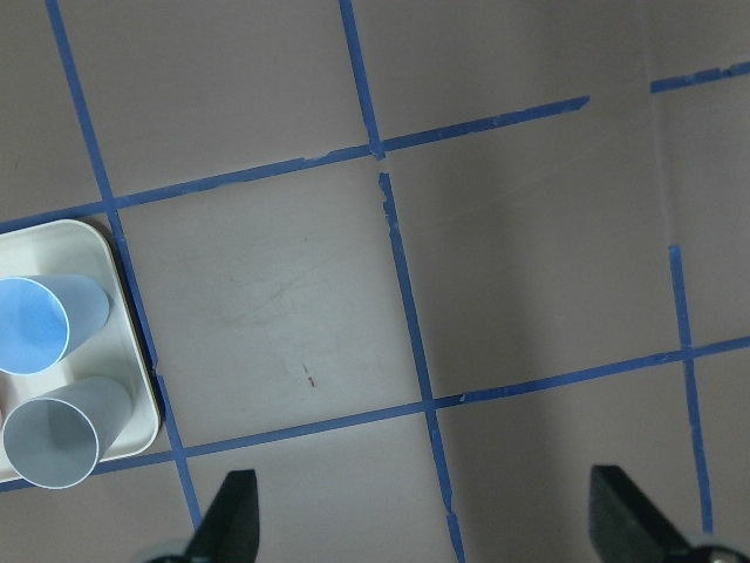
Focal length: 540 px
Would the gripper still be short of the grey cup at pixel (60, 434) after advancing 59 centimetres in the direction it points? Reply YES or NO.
NO
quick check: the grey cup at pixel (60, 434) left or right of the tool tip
It's left for the grey cup at pixel (60, 434).
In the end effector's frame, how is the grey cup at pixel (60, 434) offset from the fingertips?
It's 29.2 centimetres left, 10.9 centimetres down and 30.0 centimetres forward in the gripper's frame.
